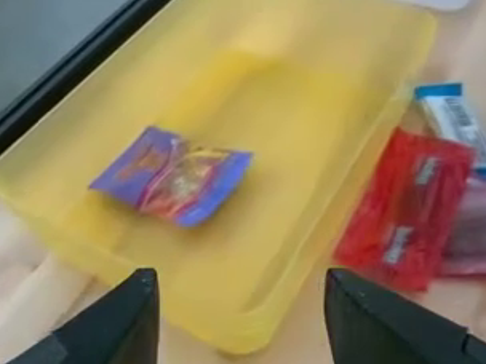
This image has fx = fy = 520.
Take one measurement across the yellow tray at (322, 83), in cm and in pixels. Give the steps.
Actual size ≈ 19.6 cm
Edge pixels: (111, 58), (358, 202)
Size in pixels = sqrt((358 - 111)^2 + (202 - 58)^2) = 286 px
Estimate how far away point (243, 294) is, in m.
0.302
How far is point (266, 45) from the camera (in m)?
0.429
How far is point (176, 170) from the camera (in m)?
0.350
